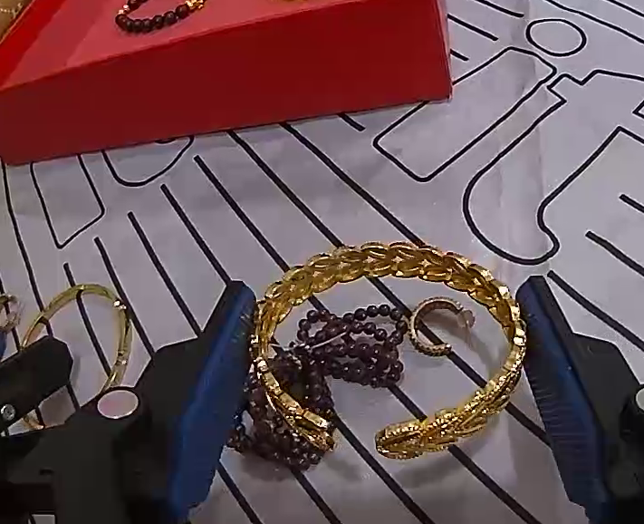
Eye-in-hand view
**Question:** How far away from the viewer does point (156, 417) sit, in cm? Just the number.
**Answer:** 8.5

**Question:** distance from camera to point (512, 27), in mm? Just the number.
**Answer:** 218

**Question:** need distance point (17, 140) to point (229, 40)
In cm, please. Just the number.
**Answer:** 14.0

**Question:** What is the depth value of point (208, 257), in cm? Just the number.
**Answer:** 20.1

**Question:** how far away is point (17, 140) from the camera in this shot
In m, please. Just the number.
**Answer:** 0.252

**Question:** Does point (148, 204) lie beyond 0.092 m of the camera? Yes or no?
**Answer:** Yes

